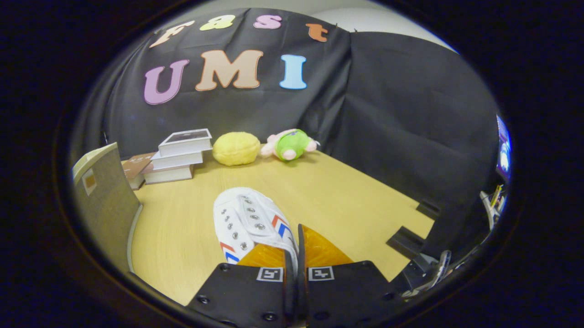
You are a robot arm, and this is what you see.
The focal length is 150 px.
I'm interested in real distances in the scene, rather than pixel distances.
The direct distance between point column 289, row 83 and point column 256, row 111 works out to 30.5 centimeters.
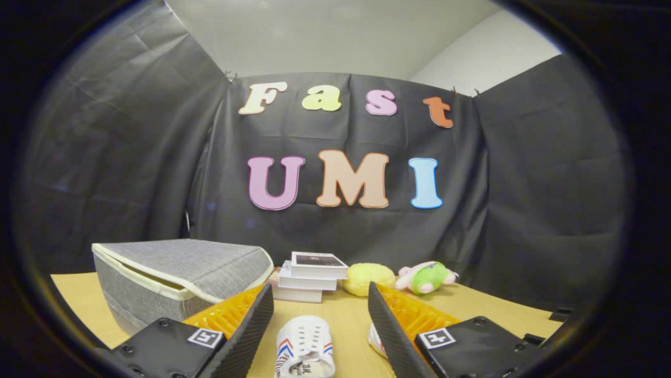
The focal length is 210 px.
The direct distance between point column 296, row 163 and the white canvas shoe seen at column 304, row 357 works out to 101.6 centimeters.
